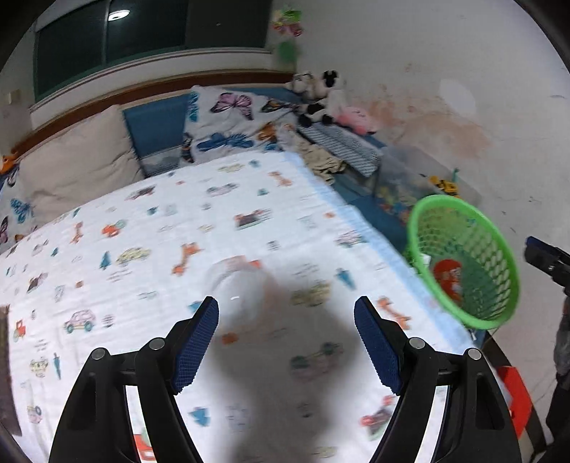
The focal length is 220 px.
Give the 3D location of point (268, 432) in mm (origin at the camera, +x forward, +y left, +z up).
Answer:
(124, 13, -163)

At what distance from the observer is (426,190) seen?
65.3 cm

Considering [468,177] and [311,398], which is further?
[468,177]

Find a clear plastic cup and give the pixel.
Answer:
[236,285]

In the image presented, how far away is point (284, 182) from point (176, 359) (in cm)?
34.8

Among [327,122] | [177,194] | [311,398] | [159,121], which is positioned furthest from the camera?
[327,122]

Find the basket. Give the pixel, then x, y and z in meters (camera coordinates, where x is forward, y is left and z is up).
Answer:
(415, 227), at (0.299, -0.199, 0.008)

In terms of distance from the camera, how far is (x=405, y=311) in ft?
0.72

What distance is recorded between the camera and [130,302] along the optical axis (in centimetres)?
19.0

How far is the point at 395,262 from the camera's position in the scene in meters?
0.28

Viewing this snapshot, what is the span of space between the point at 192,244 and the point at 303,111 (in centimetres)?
114.1

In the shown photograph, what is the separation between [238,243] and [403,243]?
0.69 m

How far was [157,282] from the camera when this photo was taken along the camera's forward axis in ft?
0.70

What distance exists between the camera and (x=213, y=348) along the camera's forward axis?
175 millimetres

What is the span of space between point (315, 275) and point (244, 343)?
11.2cm

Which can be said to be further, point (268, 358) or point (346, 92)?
point (346, 92)

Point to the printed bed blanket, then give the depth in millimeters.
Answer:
(141, 231), 265 millimeters

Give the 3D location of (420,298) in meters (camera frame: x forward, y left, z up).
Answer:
(0.235, -0.173, -0.083)

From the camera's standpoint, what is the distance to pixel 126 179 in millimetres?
742

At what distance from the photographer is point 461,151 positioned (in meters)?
0.69
